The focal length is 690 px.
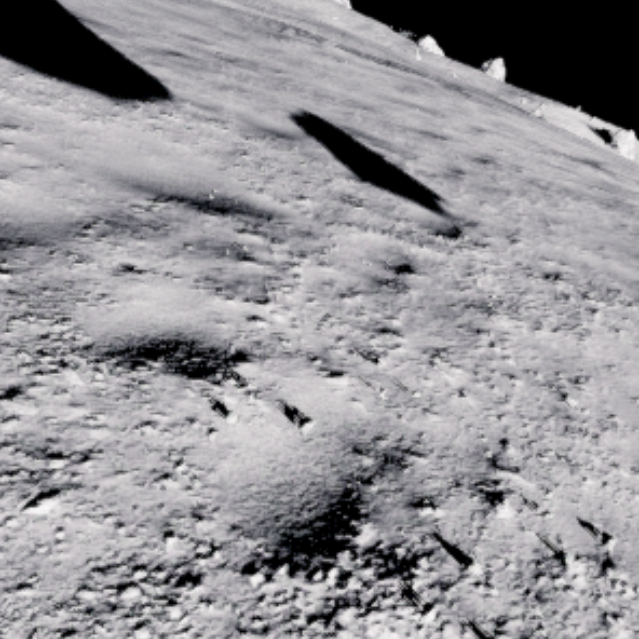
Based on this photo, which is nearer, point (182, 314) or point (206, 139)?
point (182, 314)

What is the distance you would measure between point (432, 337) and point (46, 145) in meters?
2.88

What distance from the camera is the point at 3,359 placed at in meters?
2.71

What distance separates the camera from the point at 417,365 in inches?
149

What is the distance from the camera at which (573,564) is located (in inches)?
109

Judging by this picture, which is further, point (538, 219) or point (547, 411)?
point (538, 219)

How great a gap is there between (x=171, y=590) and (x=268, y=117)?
6324mm

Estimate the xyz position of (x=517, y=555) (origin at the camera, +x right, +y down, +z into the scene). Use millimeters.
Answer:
(772, 904, 2711)

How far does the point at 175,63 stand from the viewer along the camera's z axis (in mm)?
8581

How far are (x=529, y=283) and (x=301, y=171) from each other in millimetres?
2264

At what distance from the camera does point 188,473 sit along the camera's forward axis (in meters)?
2.52

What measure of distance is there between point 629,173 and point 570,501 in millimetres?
13289

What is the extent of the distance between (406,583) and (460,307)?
2.60 metres

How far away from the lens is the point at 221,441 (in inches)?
107

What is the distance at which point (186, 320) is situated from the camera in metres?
3.39

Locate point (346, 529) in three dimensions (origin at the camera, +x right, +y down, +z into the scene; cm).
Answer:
(10, 74, 254)

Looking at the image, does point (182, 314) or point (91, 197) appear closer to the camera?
point (182, 314)

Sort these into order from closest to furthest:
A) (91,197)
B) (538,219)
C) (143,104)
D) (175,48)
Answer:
(91,197) < (143,104) < (538,219) < (175,48)

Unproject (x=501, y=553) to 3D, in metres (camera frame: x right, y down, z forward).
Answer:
(0.71, 0.89, 2.69)

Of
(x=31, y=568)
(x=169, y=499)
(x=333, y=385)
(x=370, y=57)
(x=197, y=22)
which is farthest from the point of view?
(x=370, y=57)

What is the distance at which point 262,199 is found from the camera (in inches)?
206

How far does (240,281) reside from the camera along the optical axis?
3936mm

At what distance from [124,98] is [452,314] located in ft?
12.3
